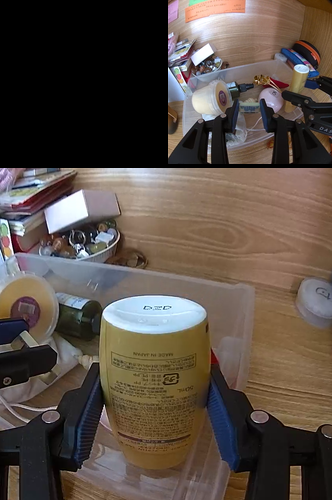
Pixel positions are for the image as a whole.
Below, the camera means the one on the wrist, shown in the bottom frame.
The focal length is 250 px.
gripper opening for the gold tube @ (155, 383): 4.6 cm
